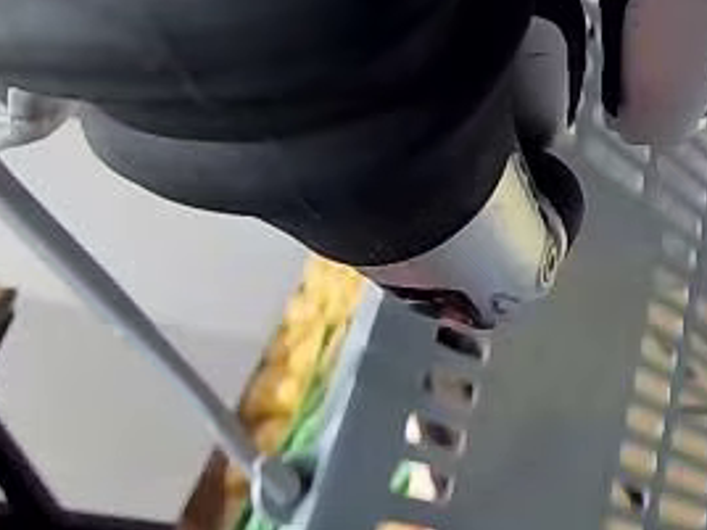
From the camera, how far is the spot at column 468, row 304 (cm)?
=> 11.0 centimeters
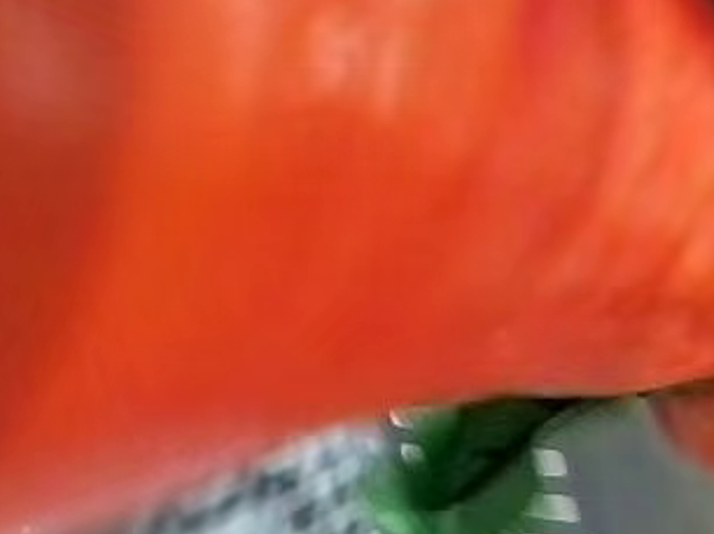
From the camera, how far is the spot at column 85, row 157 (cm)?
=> 5.8 centimeters
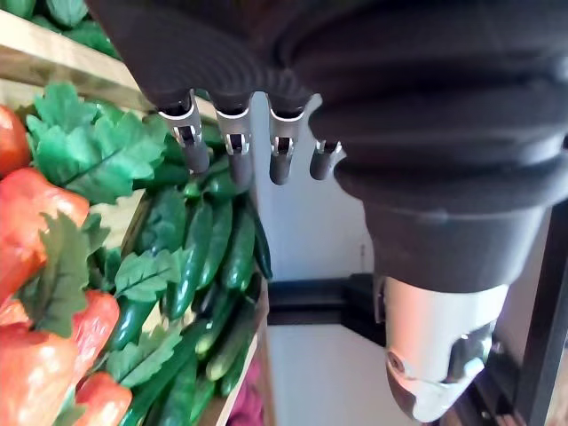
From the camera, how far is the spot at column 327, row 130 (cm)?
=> 6.4 centimeters
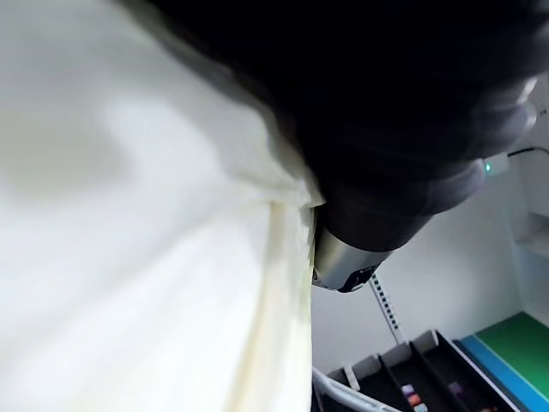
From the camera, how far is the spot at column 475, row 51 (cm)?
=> 3.7 centimeters
